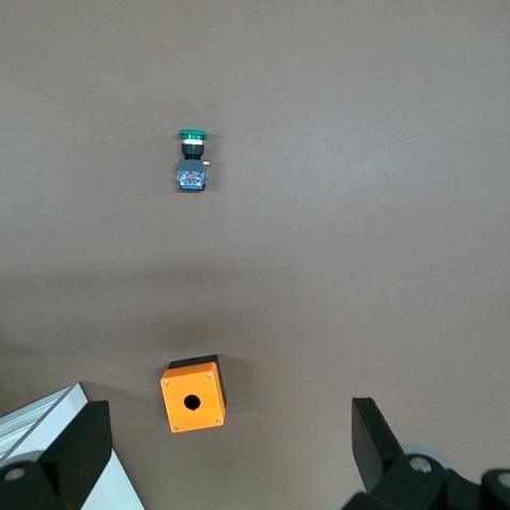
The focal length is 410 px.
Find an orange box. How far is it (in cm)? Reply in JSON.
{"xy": [190, 383], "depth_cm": 54.7}
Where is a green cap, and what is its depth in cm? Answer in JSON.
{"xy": [188, 133], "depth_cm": 53.8}
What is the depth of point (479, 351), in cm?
60.4
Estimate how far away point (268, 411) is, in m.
0.617
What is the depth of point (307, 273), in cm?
58.9
